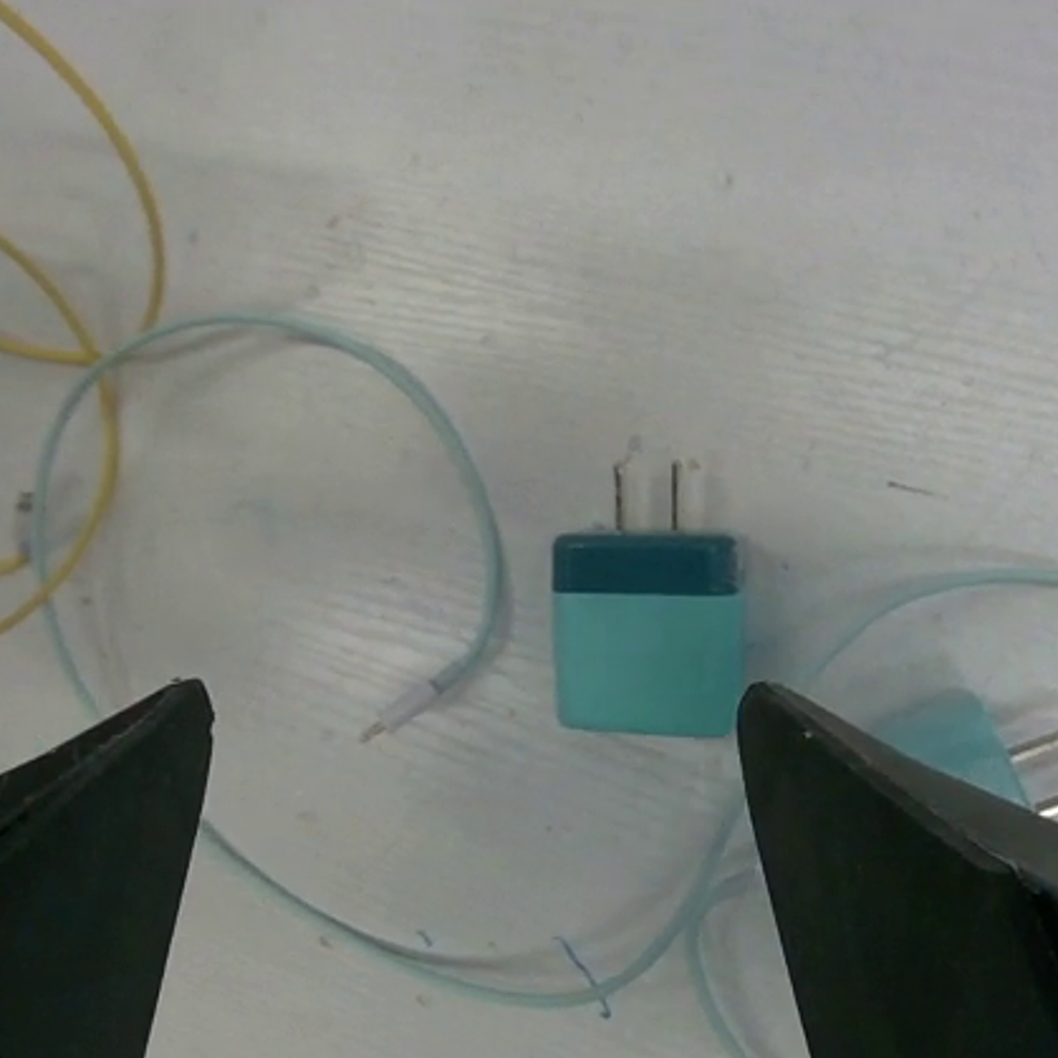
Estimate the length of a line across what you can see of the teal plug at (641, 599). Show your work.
Real size ≈ 4.1 cm
Edges: (554, 599), (743, 599)
Size in the image = 743 − 554 = 189 px
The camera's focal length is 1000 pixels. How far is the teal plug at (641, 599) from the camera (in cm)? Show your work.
Distance = focal length × real size ÷ size in the image = 1000 × 4.1 ÷ 189 = 21.7 cm
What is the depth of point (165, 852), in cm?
12.8
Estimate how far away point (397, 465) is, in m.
0.261
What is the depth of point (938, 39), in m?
0.211
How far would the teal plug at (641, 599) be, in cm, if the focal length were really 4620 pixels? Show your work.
Distance = focal length × real size ÷ size in the image = 4620 × 4.1 ÷ 189 = 100.2 cm
